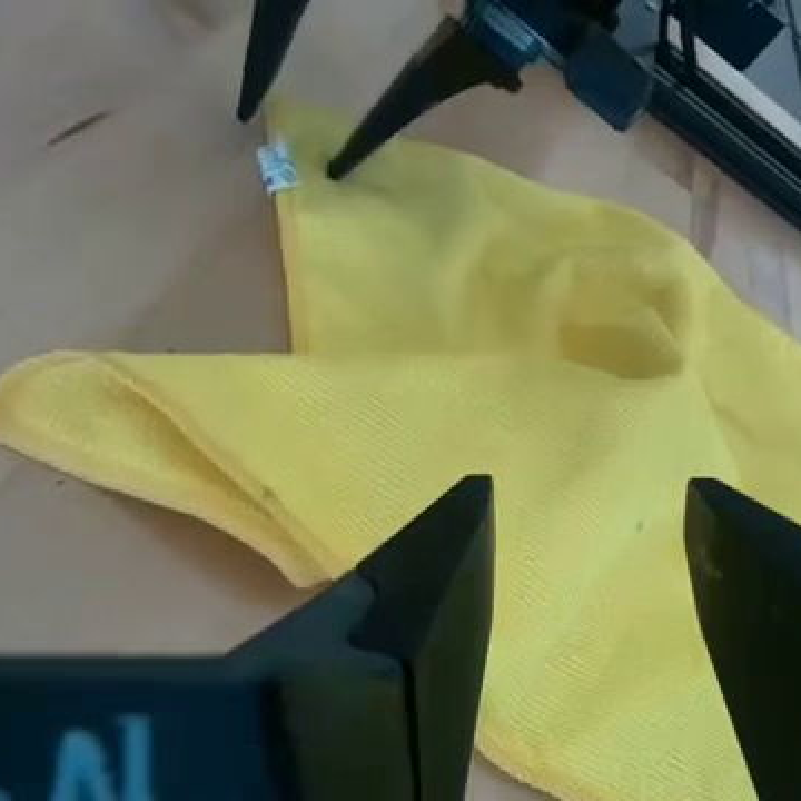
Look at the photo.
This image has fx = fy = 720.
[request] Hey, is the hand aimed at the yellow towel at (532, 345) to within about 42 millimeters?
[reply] Yes.
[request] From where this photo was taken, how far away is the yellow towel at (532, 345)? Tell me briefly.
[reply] Estimated at 283 millimeters.
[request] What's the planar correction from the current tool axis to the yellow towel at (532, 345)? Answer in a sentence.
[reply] It's 2 millimeters left and 24 millimeters down in the gripper's frame.
